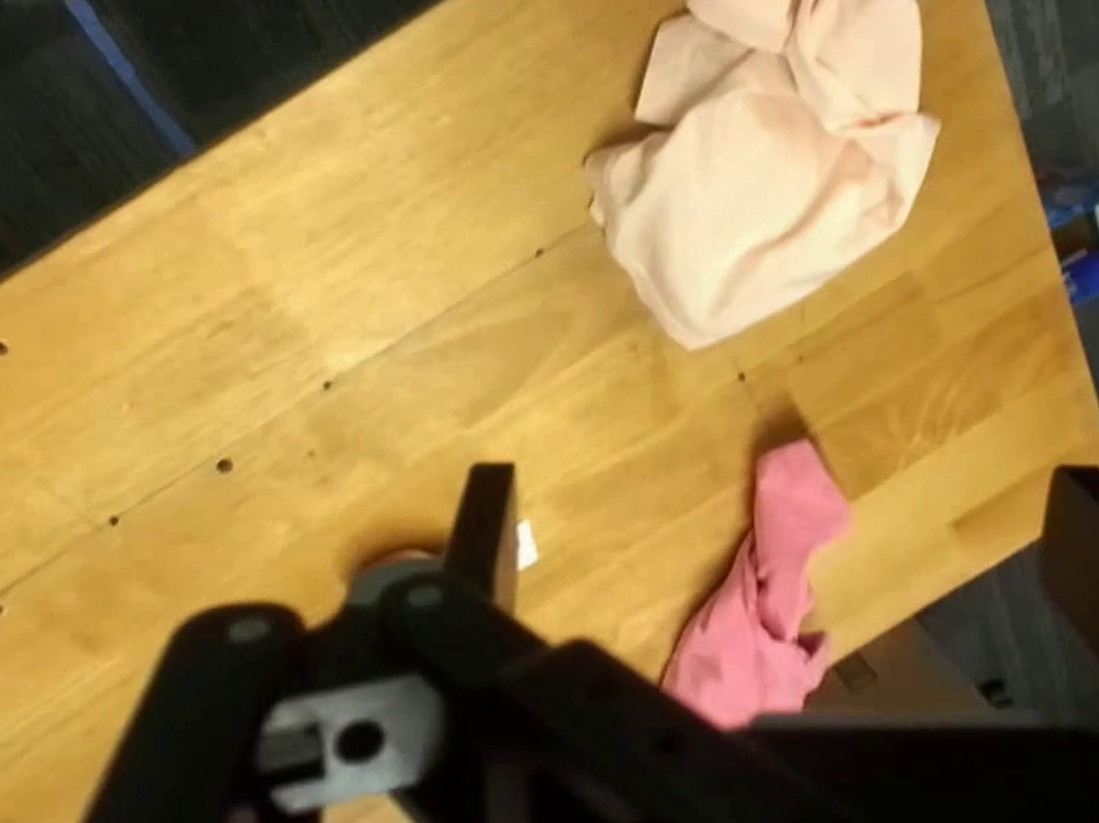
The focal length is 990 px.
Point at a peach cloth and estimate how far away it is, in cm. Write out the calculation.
Location: (771, 182)
Edge pixels: (636, 109), (916, 109)
Size in the image = 916 - 636 = 280 px
True size ≈ 14.7 cm
Distance from the camera = focal length * true size / size in the image = 990 * 14.7 / 280 = 52.0 cm
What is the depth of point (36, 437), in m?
0.54
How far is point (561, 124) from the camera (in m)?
0.54
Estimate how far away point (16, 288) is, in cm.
49.8
